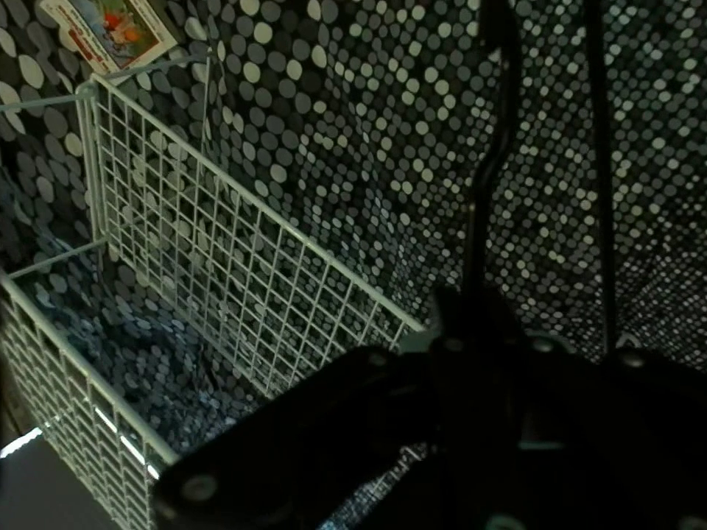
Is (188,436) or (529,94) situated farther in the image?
(188,436)

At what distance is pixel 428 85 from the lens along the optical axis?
50.8 cm

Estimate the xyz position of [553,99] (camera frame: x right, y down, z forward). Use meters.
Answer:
(0.171, -0.142, 0.459)

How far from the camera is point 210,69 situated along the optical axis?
0.669m

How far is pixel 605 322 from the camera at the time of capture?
0.492 meters

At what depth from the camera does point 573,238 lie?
0.477 metres

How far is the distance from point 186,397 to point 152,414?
245 millimetres

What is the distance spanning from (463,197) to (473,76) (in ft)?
0.366

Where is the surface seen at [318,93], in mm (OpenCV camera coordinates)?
(-38, -187, 587)

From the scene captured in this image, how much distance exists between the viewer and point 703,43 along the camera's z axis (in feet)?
1.356

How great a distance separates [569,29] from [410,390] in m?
0.432

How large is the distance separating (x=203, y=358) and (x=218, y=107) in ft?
1.872

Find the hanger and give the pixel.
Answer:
(494, 148)

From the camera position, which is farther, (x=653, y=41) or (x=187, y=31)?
(x=187, y=31)

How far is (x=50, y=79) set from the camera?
0.939 metres

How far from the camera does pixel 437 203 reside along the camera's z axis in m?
0.539

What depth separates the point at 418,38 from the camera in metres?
0.501

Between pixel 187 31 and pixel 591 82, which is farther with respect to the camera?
pixel 187 31
